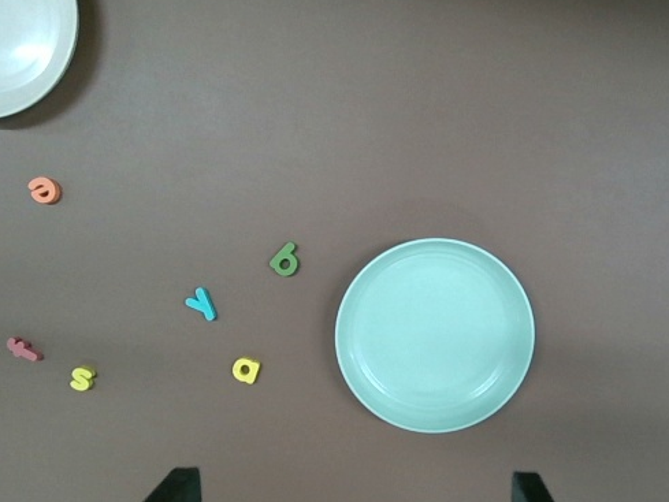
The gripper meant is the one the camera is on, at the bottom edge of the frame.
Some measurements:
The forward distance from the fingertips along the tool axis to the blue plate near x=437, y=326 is 38 centimeters.
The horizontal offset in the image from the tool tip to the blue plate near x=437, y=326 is 6 centimeters right.
